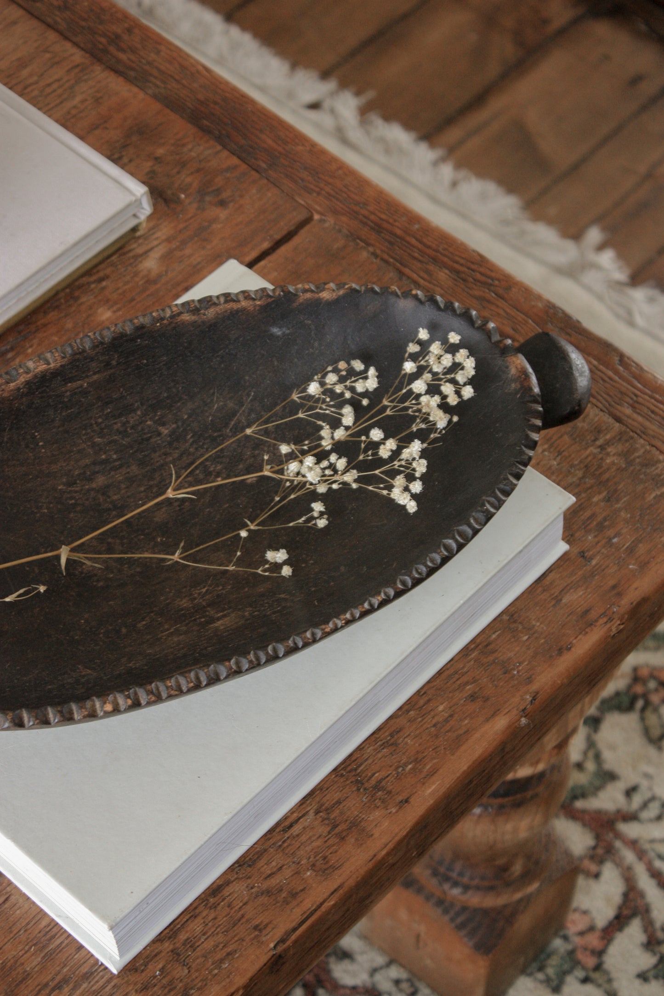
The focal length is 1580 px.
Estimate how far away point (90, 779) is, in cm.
70.9
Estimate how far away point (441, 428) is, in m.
0.755
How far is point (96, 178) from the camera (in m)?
0.874
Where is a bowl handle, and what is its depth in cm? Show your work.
Pixel: (558, 377)
Edge pixels: (541, 332), (572, 421)
Span in the image = √((572 - 541)² + (421 - 332)²) = 94 px
Actual span ≈ 4.5 cm
Depth = focal length × actual span / span in the image = 1580 × 4.5 / 94 = 75.6 cm
